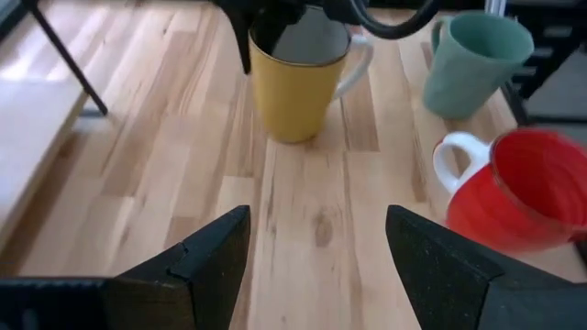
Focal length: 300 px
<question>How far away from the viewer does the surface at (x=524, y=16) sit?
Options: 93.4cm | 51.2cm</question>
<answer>51.2cm</answer>
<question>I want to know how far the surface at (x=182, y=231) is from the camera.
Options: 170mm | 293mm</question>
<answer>293mm</answer>
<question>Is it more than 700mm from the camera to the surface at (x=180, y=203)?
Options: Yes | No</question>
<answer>No</answer>
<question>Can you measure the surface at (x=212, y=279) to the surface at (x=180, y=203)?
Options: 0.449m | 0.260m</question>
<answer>0.260m</answer>
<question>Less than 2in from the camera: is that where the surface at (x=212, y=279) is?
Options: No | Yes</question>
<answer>No</answer>
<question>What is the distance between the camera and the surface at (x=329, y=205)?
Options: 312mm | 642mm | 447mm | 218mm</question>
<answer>312mm</answer>
